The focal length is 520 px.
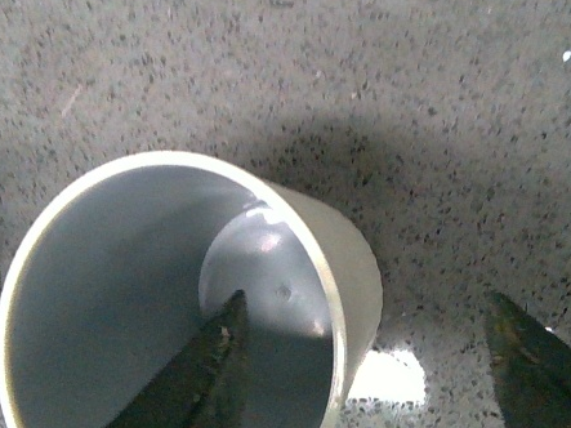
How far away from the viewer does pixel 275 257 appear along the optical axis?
201 mm

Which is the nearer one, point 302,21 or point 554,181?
point 554,181

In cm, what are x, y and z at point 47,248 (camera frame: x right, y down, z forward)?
(-5.5, 0.8, 12.1)

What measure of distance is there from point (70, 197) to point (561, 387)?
0.10 m

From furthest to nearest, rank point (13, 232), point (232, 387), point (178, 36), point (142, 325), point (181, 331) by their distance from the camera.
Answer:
point (13, 232) → point (178, 36) → point (181, 331) → point (142, 325) → point (232, 387)

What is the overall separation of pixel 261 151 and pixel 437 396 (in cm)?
11.3

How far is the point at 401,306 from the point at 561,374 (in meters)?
0.11

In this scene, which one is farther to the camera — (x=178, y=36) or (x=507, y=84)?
(x=178, y=36)

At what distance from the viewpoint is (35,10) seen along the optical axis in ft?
0.79

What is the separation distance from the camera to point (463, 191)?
0.18 m

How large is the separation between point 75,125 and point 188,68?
5.9 cm

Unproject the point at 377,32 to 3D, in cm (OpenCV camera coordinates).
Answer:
(3.6, -7.0, 19.4)

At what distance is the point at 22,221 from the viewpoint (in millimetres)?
239

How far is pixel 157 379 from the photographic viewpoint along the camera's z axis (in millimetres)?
76

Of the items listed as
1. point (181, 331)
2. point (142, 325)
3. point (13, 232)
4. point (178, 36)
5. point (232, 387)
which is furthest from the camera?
point (13, 232)

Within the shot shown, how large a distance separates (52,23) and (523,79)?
0.21 metres

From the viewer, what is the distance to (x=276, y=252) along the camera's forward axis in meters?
0.20

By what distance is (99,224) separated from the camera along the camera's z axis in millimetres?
131

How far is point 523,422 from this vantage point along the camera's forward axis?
8.5 cm

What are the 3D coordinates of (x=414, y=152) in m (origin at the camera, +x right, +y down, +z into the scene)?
(0.048, -0.023, 0.188)

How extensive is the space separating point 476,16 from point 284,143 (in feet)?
0.29

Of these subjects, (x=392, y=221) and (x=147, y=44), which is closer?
(x=392, y=221)

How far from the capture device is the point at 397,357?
18.7cm
